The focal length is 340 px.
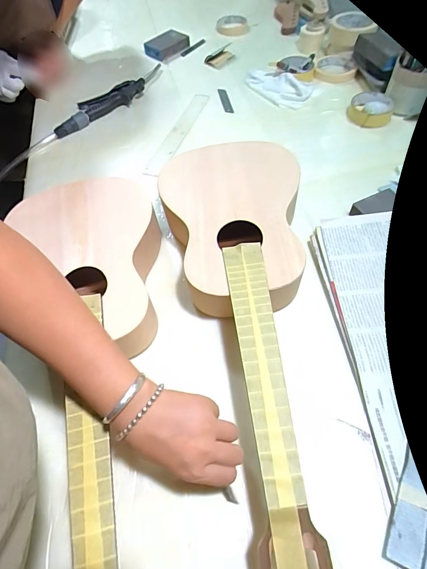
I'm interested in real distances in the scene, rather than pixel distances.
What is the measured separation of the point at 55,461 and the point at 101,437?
3.80 inches

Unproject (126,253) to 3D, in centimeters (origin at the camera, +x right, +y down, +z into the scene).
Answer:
(-10.8, -3.9, 42.9)

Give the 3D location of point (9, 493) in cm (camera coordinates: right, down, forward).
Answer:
(-10.6, 10.9, 17.9)

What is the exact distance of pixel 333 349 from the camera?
42.5 cm

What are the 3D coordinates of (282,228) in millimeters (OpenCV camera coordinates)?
(87, -71, 434)

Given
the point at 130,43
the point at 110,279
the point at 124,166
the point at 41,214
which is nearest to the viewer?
the point at 110,279

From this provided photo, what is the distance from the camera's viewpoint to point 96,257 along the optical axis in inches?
16.91

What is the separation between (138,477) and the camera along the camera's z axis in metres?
0.360

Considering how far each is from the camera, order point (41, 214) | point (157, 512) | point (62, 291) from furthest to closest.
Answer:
point (41, 214)
point (157, 512)
point (62, 291)

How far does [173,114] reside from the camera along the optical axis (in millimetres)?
695

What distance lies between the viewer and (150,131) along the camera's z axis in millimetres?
680

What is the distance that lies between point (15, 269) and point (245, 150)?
0.362 meters

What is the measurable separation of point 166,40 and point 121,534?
0.996 meters

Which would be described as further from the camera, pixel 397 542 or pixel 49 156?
pixel 49 156

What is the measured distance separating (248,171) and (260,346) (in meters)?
0.259

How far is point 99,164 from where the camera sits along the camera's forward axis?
24.60 inches

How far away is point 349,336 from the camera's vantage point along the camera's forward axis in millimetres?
415

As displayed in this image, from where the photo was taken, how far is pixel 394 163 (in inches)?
22.83

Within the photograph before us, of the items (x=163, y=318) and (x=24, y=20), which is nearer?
(x=163, y=318)

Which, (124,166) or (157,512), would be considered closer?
(157,512)

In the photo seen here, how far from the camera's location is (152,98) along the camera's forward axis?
0.751m

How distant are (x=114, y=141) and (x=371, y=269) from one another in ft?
1.738

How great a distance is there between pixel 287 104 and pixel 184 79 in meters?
0.250
